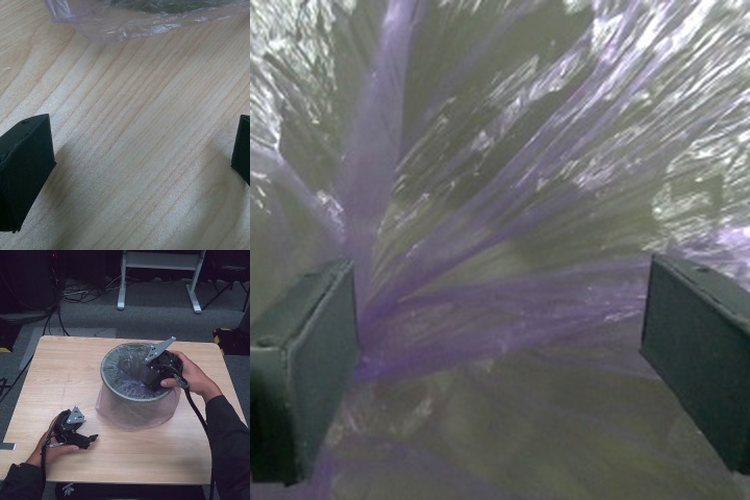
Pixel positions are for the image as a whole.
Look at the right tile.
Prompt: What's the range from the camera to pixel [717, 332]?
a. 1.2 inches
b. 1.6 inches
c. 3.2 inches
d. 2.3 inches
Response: c.

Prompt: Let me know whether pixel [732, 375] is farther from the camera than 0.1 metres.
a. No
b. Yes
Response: a.

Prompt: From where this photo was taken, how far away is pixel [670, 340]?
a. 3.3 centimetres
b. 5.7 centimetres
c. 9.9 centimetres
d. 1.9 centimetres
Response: c.

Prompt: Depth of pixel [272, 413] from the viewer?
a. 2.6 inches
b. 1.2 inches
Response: a.

